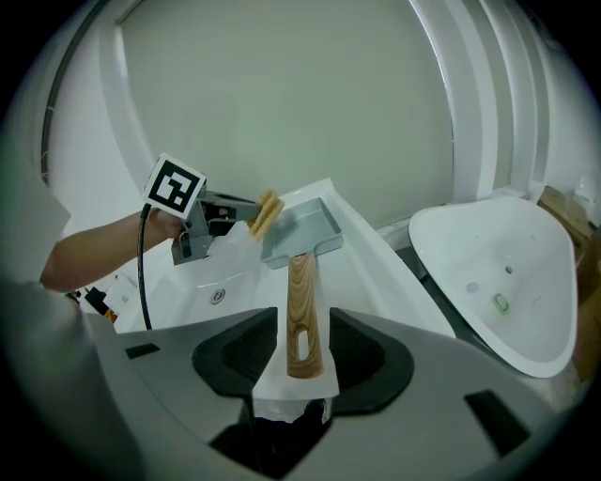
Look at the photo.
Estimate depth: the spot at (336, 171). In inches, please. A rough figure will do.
Looking through the camera, the spot at (336, 171) is about 23 in away.
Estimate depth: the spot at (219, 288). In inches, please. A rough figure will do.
Looking through the camera, the spot at (219, 288) is about 20 in away.
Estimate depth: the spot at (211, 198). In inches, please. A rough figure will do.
Looking through the camera, the spot at (211, 198) is about 8 in away.
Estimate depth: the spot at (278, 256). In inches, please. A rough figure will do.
Looking through the camera, the spot at (278, 256) is about 11 in away.
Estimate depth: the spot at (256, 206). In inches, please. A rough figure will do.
Looking through the camera, the spot at (256, 206) is about 10 in away.
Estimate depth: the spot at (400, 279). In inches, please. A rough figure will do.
Looking through the camera, the spot at (400, 279) is about 6 in away.
